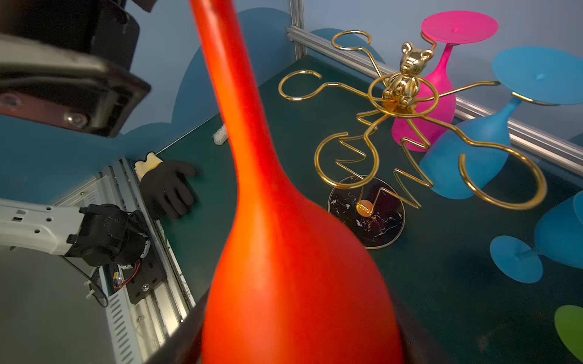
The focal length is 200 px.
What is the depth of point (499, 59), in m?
0.197
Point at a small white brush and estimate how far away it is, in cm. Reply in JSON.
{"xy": [219, 134], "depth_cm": 62.3}
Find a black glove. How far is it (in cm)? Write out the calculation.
Position in the image: (167, 195)
Endpoints: (140, 192), (188, 188)
Span in the image = √((188 - 140)² + (192 - 188)²) = 48 px
Physical span ≈ 12.1 cm
Distance from the camera = focal length · physical span / span in the image = 200 · 12.1 / 48 = 50.4 cm
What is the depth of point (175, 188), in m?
0.524
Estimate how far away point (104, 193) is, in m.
0.578
